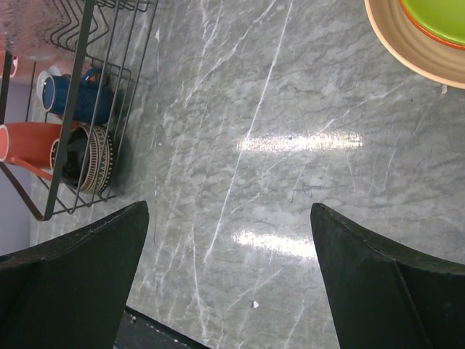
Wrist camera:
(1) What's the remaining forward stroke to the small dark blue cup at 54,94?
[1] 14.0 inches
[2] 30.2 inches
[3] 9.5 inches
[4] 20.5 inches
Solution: [3]
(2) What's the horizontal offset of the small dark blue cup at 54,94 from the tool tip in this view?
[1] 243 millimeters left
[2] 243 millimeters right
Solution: [1]
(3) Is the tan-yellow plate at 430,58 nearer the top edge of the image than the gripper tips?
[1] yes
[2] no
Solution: [1]
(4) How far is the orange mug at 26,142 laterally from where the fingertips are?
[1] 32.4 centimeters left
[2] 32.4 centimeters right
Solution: [1]
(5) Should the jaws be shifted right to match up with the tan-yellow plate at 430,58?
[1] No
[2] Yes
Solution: [2]
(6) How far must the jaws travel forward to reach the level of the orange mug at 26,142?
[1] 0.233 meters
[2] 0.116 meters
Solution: [1]
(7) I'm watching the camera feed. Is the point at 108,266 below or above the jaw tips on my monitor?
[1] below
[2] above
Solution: [1]
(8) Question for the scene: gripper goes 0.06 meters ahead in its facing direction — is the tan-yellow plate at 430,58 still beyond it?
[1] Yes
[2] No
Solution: [1]
